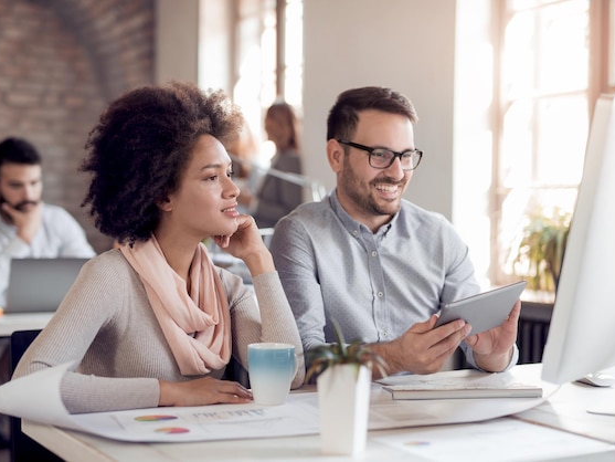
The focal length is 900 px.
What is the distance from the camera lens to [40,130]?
7004 mm

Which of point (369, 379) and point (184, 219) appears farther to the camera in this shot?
point (184, 219)

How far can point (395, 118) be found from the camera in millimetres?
2194

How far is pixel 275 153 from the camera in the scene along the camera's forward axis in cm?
494

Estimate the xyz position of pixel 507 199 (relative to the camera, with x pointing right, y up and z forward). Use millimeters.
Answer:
(866, 136, 3875)

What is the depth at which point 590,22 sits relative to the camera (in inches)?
139

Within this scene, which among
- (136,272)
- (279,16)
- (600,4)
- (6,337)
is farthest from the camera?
(279,16)

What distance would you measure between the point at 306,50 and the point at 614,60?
5.83 ft

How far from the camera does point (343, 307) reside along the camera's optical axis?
6.83 feet

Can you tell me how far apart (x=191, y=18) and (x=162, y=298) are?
4.74m

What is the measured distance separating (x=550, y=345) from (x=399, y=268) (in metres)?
0.97

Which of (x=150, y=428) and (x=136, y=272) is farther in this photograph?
(x=136, y=272)

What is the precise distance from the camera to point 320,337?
6.43 feet

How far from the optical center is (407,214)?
226 cm

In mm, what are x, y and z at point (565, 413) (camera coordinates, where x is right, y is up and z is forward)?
(419, -296, 1446)

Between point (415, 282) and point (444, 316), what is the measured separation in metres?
0.63

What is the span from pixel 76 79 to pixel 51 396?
6244 mm

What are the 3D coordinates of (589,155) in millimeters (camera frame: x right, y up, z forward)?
(367, 99, 1164)

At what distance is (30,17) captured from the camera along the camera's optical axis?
6.99 m

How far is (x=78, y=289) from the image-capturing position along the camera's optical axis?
1.58m

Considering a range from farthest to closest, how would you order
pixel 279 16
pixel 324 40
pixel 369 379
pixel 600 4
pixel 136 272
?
pixel 279 16, pixel 324 40, pixel 600 4, pixel 136 272, pixel 369 379

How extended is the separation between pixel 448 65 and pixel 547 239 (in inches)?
36.3

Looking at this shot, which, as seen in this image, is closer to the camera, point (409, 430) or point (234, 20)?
point (409, 430)
